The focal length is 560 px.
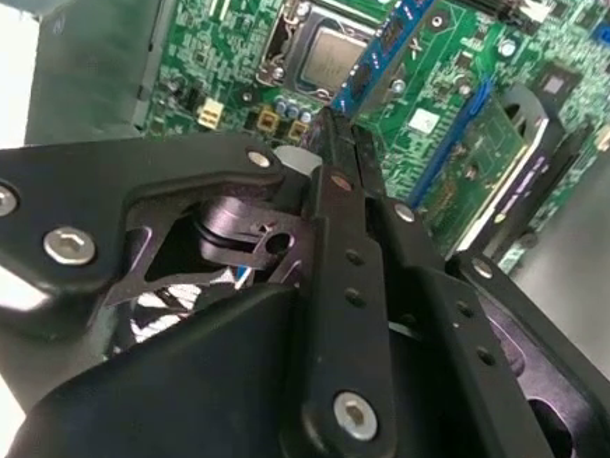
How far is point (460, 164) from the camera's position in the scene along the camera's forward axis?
0.919 feet

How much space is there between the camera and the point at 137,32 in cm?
25.4

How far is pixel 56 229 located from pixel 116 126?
226 mm

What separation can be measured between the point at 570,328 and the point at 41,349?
28.8cm

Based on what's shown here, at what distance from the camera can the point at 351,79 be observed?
0.182m

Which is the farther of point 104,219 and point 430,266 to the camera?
point 430,266

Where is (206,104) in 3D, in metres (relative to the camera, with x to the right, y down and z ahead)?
(-0.054, -0.069, 0.299)

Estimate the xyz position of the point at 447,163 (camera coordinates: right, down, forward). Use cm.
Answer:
(7.6, -3.6, 29.7)

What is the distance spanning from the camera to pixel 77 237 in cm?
7.5

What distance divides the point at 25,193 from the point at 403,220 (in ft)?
0.267

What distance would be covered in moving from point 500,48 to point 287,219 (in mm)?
207

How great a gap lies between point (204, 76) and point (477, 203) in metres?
0.155

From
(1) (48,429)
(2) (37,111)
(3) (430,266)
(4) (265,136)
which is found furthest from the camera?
(4) (265,136)

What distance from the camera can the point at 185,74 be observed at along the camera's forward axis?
29.2 cm

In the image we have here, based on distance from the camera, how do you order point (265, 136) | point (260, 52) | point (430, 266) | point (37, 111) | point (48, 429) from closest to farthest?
point (48, 429), point (430, 266), point (37, 111), point (260, 52), point (265, 136)

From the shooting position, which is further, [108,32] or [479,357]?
[108,32]

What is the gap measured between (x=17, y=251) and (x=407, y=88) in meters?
0.252

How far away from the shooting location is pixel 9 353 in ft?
0.228

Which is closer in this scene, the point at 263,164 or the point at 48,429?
the point at 48,429

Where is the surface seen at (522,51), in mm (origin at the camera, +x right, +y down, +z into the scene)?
(111, -90, 275)

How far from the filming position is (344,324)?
0.264ft

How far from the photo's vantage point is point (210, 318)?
0.080m

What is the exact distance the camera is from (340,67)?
28.0 cm
